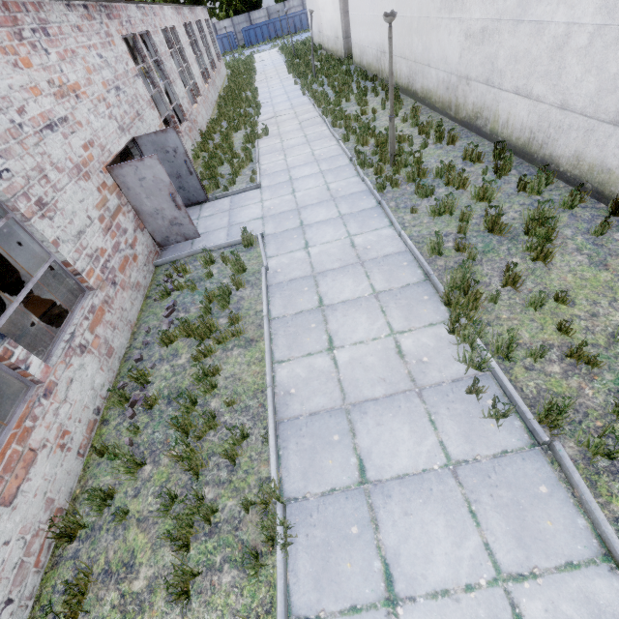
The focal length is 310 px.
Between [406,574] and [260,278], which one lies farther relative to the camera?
[260,278]

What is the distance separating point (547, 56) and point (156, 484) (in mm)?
10546

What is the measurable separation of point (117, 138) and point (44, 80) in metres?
2.00

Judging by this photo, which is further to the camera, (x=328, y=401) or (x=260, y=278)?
(x=260, y=278)

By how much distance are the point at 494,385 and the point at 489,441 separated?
769 mm

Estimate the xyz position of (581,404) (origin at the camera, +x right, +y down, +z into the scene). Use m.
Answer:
(3.23, 1.13, 3.68)

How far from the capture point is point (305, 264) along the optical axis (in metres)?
6.70

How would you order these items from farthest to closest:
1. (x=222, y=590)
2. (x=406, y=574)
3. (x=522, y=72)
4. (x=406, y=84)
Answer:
(x=406, y=84)
(x=522, y=72)
(x=222, y=590)
(x=406, y=574)

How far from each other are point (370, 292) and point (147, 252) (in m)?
5.67

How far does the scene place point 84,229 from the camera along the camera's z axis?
5.73 metres

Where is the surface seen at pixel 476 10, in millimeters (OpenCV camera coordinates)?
(4380, -7858, 8125)

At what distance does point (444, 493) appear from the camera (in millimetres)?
3354

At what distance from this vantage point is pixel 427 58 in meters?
11.1

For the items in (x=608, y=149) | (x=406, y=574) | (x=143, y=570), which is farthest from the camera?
(x=608, y=149)

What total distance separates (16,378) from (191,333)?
2414 millimetres

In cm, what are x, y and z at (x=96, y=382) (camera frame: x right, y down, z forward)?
(-352, 120, 511)

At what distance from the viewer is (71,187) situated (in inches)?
223

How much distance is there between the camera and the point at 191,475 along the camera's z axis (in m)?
4.06

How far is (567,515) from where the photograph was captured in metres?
3.02

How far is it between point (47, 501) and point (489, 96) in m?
12.5

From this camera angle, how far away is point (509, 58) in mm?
7449

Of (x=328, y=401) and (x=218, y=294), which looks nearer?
(x=328, y=401)

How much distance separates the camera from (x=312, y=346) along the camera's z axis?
16.8 feet
